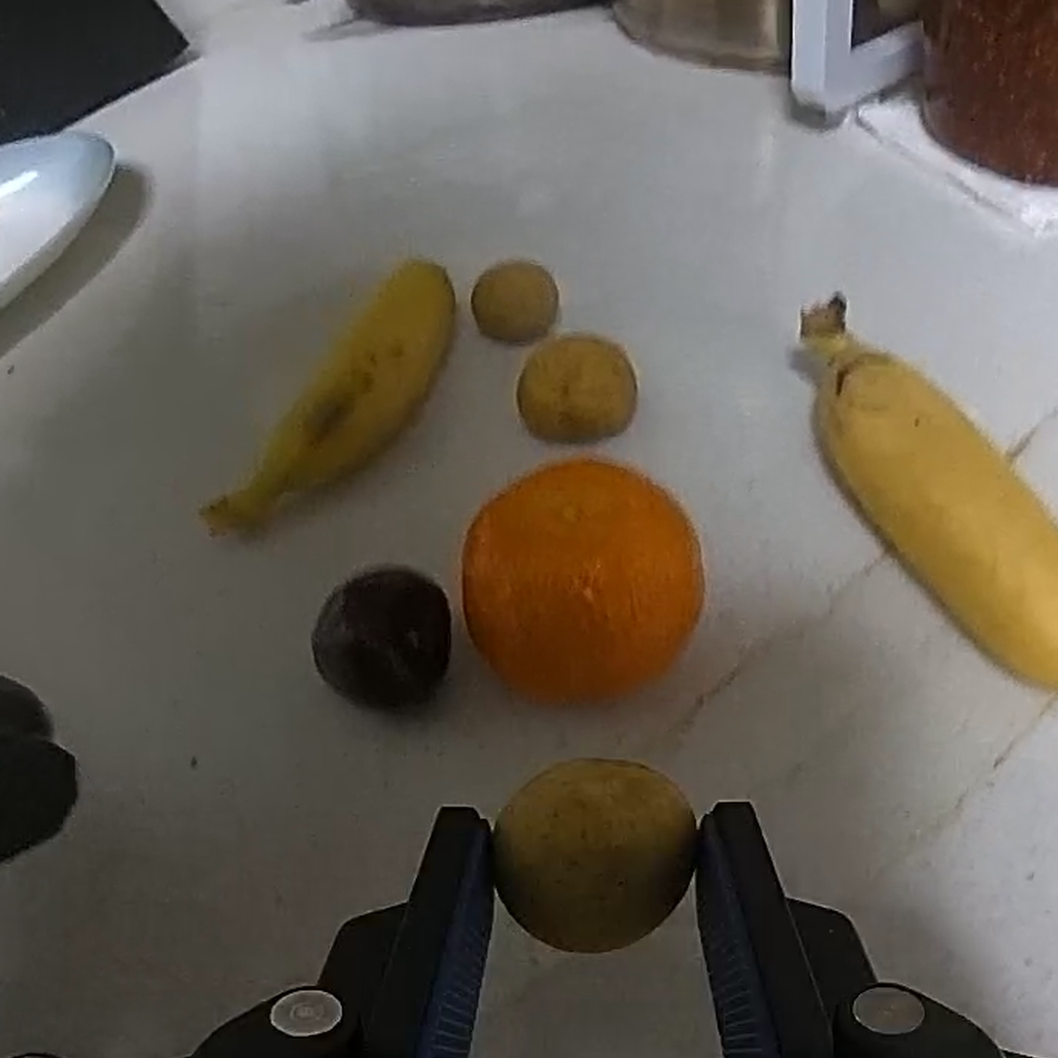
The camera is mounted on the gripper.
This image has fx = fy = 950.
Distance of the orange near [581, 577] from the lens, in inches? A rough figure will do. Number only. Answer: 7
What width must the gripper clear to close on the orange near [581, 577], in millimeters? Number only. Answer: 44
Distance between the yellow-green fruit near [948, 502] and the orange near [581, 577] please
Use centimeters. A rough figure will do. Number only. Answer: 8
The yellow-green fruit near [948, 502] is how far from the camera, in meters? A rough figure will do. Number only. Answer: 0.18
